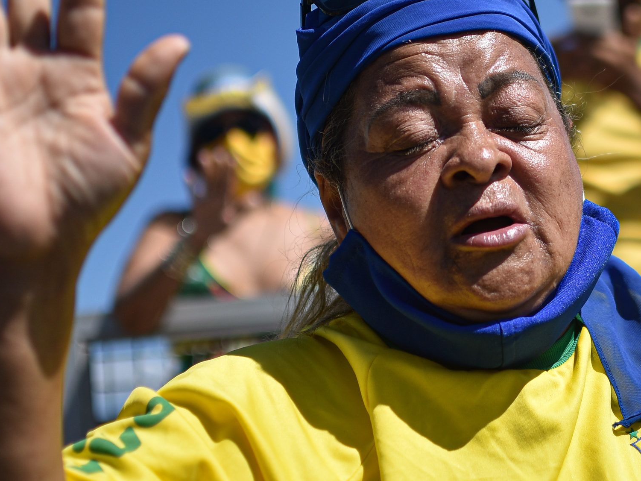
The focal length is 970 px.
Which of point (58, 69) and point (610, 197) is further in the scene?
point (610, 197)

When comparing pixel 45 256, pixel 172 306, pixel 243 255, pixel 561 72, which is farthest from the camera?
pixel 243 255

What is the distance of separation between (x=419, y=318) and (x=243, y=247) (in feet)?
10.7

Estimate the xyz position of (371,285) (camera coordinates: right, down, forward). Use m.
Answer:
(0.09, 0.07, 1.63)

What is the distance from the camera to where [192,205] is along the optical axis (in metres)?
4.44

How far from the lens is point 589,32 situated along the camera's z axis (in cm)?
331

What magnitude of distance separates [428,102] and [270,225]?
3.35 meters

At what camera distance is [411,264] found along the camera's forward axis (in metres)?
1.57

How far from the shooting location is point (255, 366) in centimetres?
152

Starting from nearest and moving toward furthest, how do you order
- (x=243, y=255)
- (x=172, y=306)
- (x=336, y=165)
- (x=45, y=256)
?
1. (x=45, y=256)
2. (x=336, y=165)
3. (x=172, y=306)
4. (x=243, y=255)

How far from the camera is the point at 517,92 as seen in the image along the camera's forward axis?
1.64 metres

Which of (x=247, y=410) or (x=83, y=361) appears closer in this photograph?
(x=247, y=410)

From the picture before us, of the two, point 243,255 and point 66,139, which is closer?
point 66,139

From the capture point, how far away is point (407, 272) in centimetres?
158

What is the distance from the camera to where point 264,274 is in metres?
4.65

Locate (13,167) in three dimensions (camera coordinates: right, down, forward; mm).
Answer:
(-321, -78, 1108)

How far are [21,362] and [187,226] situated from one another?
3.31m

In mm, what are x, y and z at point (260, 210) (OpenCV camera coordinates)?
(-291, -152, 5063)

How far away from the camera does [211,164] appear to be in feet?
14.0

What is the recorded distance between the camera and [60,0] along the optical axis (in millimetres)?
1174

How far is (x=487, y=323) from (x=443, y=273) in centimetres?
11

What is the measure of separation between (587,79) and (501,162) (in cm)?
190

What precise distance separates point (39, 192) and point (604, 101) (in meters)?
2.61
